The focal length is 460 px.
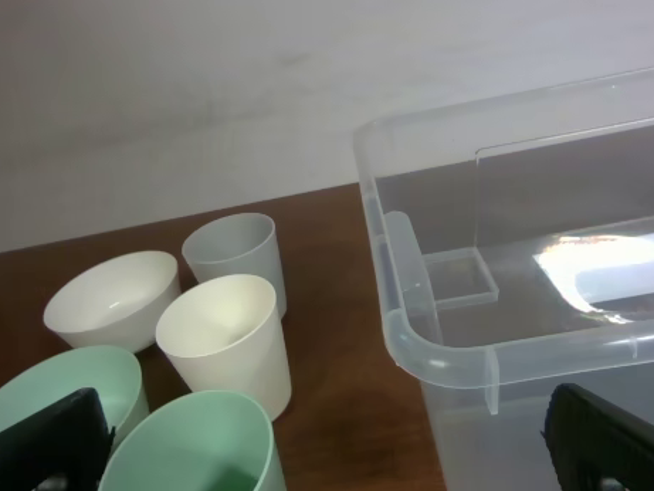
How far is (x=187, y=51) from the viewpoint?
22.18 inches

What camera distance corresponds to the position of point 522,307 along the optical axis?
1.138 ft

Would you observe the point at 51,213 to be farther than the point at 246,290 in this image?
Yes

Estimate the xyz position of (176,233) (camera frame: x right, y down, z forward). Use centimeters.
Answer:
(-20.5, -1.6, 63.0)

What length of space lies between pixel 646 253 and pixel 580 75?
29.7 cm

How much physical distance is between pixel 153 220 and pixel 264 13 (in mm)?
328

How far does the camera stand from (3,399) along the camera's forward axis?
0.317m

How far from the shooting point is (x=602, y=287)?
0.345 metres

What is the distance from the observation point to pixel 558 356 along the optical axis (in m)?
0.141

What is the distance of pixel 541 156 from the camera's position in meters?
0.381

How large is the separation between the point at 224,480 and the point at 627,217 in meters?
0.394

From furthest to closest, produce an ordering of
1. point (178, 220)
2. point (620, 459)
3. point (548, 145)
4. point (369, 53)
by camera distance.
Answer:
1. point (178, 220)
2. point (369, 53)
3. point (548, 145)
4. point (620, 459)

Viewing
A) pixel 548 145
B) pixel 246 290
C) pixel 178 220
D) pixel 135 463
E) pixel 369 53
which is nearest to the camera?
pixel 135 463

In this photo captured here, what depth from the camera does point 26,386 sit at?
0.328 m

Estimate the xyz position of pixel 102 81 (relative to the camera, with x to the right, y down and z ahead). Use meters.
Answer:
(-0.284, -0.207, 0.584)

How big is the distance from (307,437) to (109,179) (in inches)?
19.89

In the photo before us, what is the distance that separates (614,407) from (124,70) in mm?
634

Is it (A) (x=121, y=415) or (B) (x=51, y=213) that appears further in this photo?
(B) (x=51, y=213)

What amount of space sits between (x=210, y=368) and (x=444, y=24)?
47.7 centimetres

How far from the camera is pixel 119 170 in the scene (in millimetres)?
641

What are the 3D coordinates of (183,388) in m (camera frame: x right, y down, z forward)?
(-0.113, 0.113, 0.363)

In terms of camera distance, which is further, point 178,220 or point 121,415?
point 178,220

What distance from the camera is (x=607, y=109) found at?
0.362m
